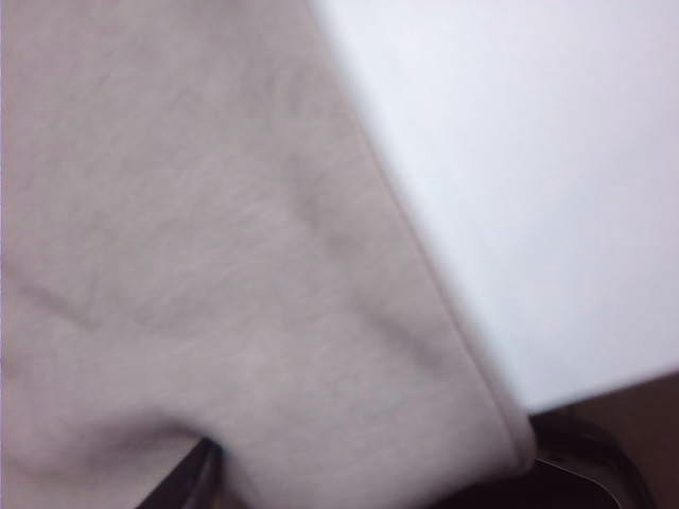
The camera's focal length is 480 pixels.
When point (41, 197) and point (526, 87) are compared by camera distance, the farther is point (41, 197).
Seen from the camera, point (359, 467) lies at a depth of 0.08 m.
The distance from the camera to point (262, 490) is 0.09 m.
